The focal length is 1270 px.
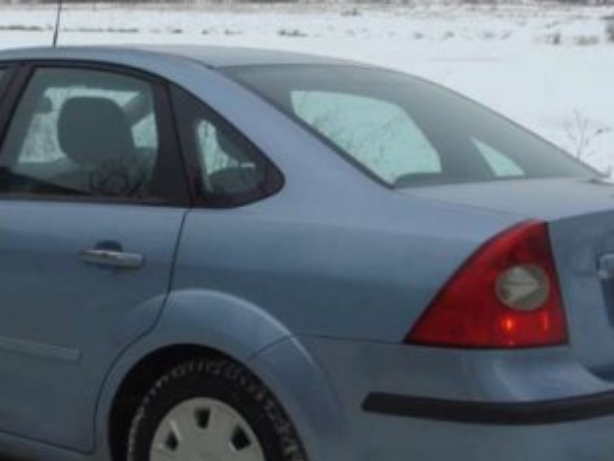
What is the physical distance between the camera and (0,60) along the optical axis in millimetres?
4418

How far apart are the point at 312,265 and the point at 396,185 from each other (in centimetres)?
35

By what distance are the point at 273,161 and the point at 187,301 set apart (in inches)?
18.0

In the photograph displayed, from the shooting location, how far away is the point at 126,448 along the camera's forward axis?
381 cm

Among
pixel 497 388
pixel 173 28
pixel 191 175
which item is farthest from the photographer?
pixel 173 28

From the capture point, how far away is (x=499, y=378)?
3103mm

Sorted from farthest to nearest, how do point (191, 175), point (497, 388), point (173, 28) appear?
1. point (173, 28)
2. point (191, 175)
3. point (497, 388)

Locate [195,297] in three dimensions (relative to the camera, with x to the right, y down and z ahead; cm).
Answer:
(-31, 18, 351)

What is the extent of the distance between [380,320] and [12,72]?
184 cm

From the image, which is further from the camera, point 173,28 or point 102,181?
point 173,28

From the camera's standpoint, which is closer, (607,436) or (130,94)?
(607,436)

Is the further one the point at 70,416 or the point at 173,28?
the point at 173,28

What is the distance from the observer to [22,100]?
4264mm

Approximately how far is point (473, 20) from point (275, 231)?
2203 inches

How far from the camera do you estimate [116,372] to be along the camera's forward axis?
370cm

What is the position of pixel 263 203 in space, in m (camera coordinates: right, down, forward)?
(-0.12, -0.07, 3.53)

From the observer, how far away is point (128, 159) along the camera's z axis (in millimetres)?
3896

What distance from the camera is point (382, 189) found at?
3.42 meters

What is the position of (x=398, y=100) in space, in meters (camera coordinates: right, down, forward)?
(0.30, -0.43, 4.24)

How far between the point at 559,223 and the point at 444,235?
292 millimetres

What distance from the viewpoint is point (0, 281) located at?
4.00 m

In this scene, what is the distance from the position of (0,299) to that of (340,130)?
1209 mm

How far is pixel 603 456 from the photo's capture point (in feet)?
10.6
